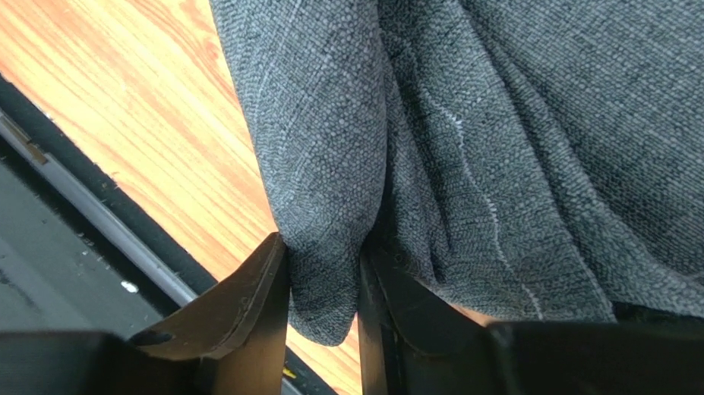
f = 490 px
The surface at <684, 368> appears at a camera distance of 34 millimeters.
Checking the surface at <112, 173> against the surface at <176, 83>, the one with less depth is the surface at <176, 83>.
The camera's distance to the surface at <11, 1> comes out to 166 millimeters.
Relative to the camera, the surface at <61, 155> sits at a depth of 198 millimeters.
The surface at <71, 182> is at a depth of 204 millimeters.
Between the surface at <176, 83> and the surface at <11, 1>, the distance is 73 millimeters.
